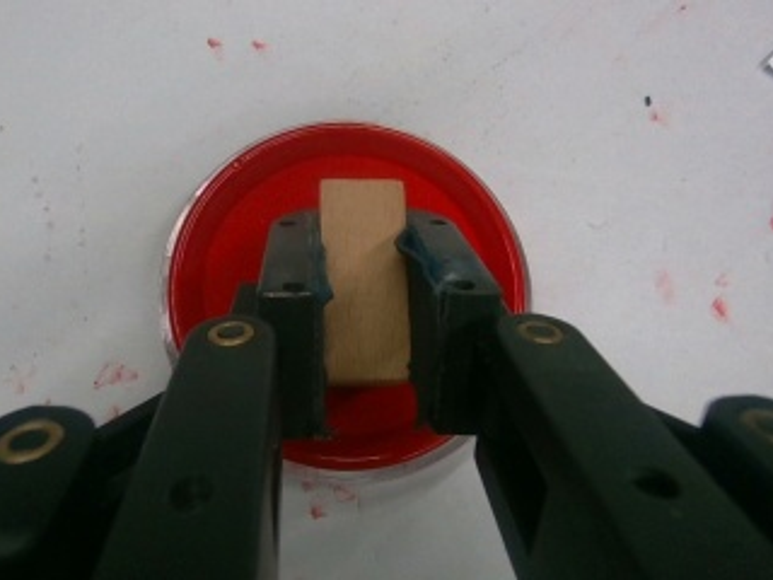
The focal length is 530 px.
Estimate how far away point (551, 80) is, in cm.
14.3
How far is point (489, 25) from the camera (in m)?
0.146
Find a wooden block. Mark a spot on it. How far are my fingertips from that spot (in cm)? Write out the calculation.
Where the fingertips would meet: pixel (354, 267), depth ≈ 10.8 cm
Wooden block: pixel (361, 201), depth ≈ 10.3 cm
Forward = object depth - fingertip depth = 10.3 - 10.8 = -0.5 cm
Right of the fingertips ≈ 0.1 cm
Down from the fingertips ≈ -1.3 cm
Total distance = sqrt(forward^2 + right^2 + down^2) = sqrt((-0.5)^2 + 0.1^2 + (-1.3)^2) = 1.4 cm
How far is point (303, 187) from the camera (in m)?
0.119
